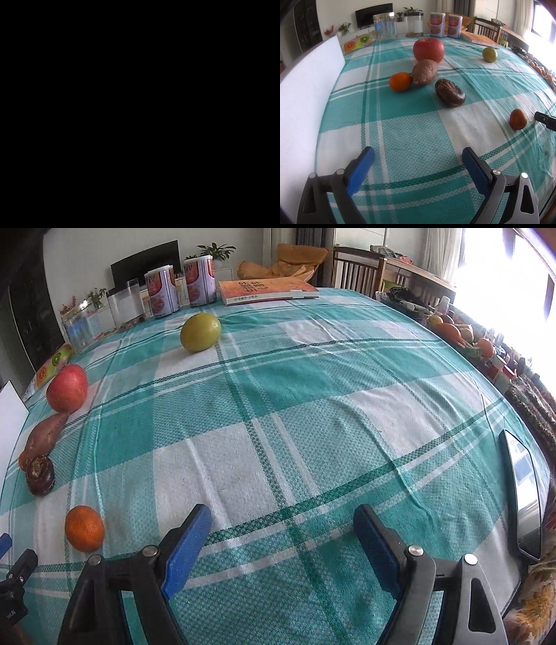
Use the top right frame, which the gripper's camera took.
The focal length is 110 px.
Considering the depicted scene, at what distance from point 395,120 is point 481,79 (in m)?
0.19

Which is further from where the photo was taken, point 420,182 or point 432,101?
point 432,101

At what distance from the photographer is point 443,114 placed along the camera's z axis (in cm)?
14.3

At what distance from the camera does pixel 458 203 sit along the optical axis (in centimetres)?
7.5

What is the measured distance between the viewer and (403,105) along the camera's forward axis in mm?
154

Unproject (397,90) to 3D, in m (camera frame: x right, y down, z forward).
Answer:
(-0.031, -0.032, 0.164)

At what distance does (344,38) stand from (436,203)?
2.98 m

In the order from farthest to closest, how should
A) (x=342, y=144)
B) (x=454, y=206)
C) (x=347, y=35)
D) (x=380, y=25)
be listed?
1. (x=347, y=35)
2. (x=380, y=25)
3. (x=342, y=144)
4. (x=454, y=206)

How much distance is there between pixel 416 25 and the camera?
369 mm

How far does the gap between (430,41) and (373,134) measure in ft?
0.65

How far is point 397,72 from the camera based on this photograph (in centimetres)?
21.1

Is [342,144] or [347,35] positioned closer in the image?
[342,144]

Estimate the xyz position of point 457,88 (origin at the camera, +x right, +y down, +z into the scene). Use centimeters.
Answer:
(5.5, -3.3, 15.0)

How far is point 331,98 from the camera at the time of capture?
6.69 inches

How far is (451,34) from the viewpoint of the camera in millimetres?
414

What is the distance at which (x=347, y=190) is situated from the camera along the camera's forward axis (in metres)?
0.05

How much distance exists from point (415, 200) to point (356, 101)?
15.9cm

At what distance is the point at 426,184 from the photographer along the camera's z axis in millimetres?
91

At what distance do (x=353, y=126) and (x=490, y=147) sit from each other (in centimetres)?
17.6

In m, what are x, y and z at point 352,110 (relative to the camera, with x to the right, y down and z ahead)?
(-0.099, -0.004, 0.150)

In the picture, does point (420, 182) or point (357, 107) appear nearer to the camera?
point (420, 182)

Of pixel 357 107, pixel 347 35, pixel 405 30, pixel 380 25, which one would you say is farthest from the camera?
pixel 347 35
